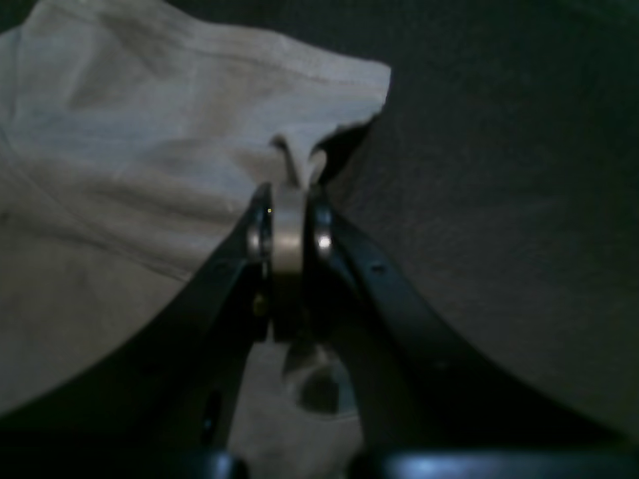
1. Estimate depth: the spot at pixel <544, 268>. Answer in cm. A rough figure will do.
About 19 centimetres.
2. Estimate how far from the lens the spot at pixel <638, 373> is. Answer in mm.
Around 198 millimetres.
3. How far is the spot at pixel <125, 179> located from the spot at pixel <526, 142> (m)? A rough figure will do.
Roughly 0.19 metres in a straight line.
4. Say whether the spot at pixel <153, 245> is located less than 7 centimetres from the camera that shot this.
No.
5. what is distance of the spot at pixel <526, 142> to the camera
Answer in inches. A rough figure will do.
Its depth is about 8 inches.
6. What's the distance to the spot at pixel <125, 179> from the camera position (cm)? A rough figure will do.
Its depth is about 14 centimetres.
